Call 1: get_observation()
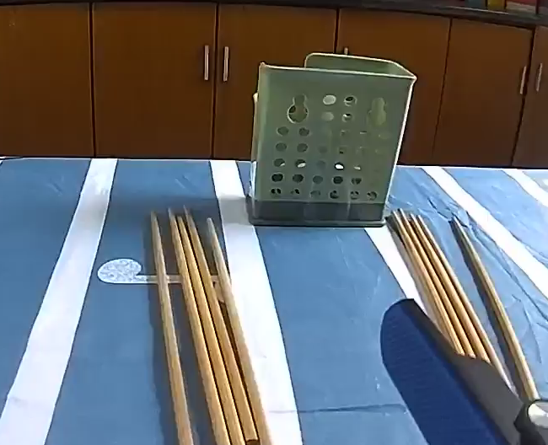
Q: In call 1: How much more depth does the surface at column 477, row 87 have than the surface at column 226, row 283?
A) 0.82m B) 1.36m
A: B
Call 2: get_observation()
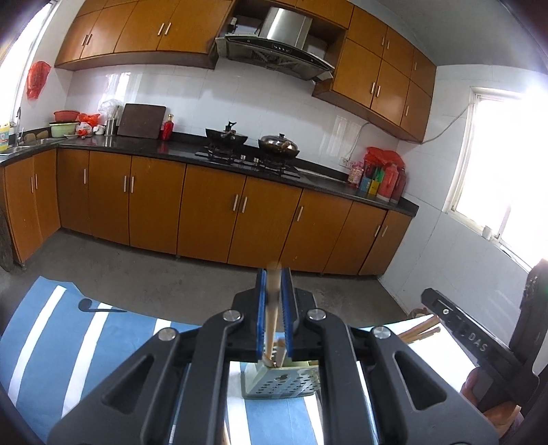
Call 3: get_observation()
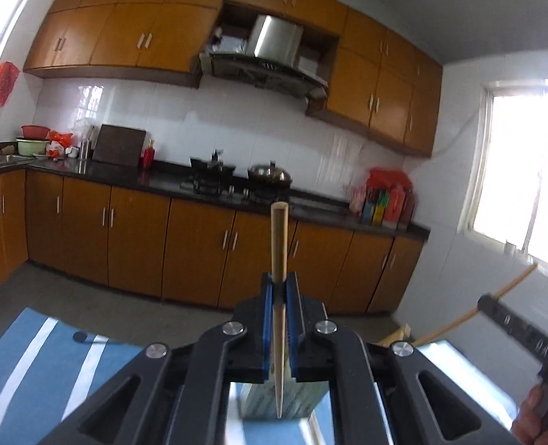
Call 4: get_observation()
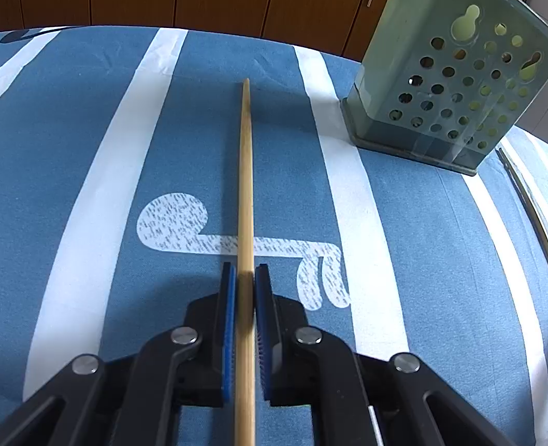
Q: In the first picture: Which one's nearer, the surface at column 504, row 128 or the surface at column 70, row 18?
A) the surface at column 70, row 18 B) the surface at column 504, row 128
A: A
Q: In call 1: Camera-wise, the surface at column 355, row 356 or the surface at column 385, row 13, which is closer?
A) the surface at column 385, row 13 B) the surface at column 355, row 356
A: B
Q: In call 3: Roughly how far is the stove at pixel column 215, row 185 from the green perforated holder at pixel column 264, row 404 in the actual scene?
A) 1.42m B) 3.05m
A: A
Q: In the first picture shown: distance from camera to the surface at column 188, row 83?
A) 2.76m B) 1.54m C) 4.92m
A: B
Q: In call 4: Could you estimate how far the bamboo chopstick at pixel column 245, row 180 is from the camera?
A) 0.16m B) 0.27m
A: A
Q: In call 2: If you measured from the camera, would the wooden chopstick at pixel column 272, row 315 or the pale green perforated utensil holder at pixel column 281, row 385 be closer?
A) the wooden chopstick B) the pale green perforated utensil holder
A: A
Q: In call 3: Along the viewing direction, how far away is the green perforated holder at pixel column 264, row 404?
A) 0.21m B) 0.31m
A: B
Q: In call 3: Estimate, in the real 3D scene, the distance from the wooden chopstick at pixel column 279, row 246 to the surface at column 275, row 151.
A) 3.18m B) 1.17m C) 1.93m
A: C
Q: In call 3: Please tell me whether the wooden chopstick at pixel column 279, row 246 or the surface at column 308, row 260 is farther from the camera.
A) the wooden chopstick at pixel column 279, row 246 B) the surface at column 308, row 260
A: B
